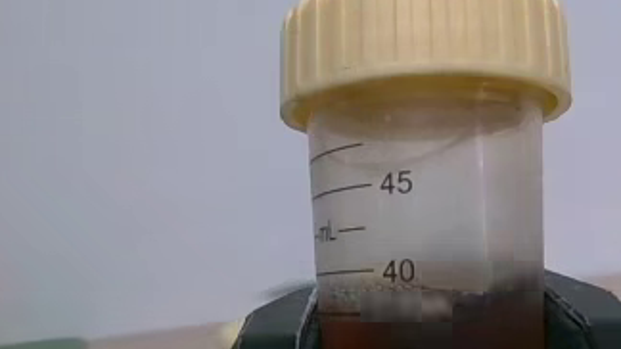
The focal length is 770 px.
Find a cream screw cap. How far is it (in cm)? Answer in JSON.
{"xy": [401, 22], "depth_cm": 7.5}
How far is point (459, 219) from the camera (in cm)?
7.8
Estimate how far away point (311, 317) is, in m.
0.086
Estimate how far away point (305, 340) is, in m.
0.080
